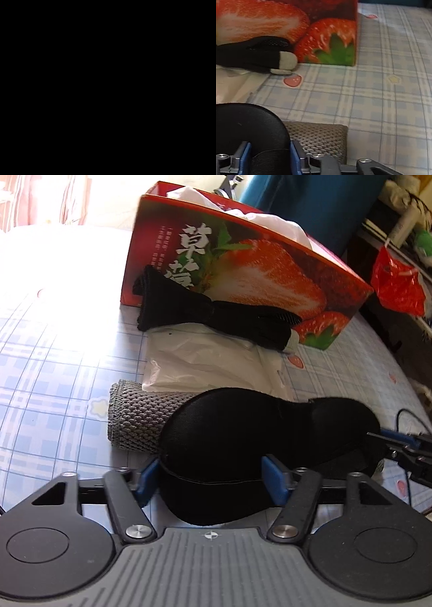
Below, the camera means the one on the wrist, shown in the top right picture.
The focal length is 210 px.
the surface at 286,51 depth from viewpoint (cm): 28.9
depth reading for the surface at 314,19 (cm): 26.7
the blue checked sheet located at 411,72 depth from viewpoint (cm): 29.4
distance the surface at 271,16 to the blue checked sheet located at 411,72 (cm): 20.8
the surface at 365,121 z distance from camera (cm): 23.1
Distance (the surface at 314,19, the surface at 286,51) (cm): 5.8
